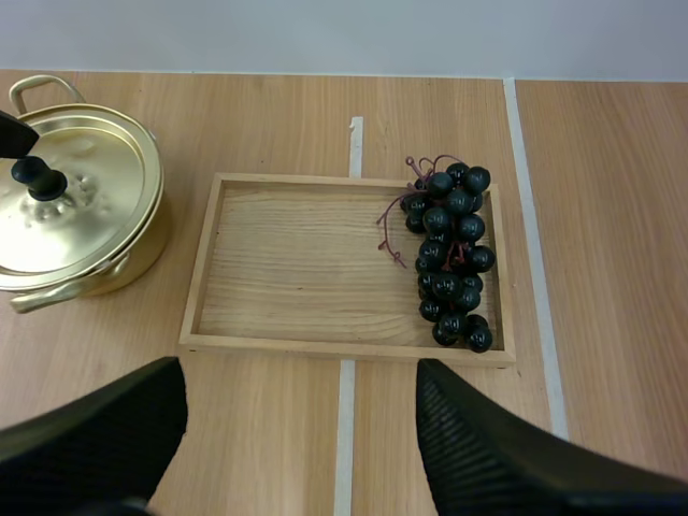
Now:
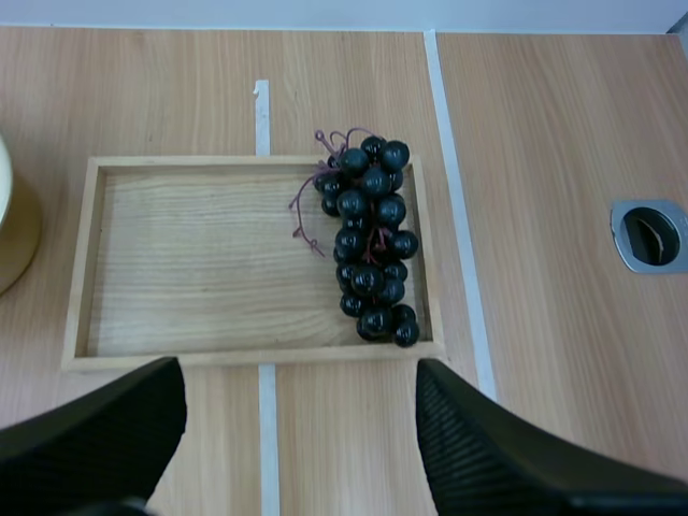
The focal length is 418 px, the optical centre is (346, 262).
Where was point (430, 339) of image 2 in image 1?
[502, 349]
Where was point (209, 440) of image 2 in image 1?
[293, 420]
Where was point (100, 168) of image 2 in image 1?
[222, 181]
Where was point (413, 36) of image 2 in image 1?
[493, 82]
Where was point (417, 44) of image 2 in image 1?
[497, 89]
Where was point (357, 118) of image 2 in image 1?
[440, 151]
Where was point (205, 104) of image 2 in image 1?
[309, 135]
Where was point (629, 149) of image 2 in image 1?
out of view
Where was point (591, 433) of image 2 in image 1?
[668, 464]
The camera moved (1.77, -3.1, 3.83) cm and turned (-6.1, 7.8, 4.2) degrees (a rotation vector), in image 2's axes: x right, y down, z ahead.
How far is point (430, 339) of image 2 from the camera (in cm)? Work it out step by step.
In image 1: (502, 349)
Lens distortion: small
Corrected for the turn = (502, 349) rotated by (6.1, -7.8, -4.2) degrees = (442, 292)
Disparity in y = 292 - 339 = -47 px
Pixels from centre = 292 - 262 = 30 px
Depth = (focal length × move down - pixels from centre × move ahead) / disparity = (418 × (-3.1) - 30 × 3.83) / (-47) = (-1295.8 - 114.9) / (-47) = -1410.7 / (-47) = 30.0 cm
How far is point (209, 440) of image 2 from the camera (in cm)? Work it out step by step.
In image 1: (293, 420)
Lens distortion: small
Corrected for the turn = (293, 420) rotated by (6.1, -7.8, -4.2) degrees = (247, 380)
Disparity in y = 380 - 440 = -60 px
Pixels from centre = 380 - 262 = 118 px
Depth = (focal length × move down - pixels from centre × move ahead) / disparity = (418 × (-3.1) - 118 × 3.83) / (-60) = (-1295.8 - 451.94) / (-60) = -1747.74 / (-60) = 29.1 cm
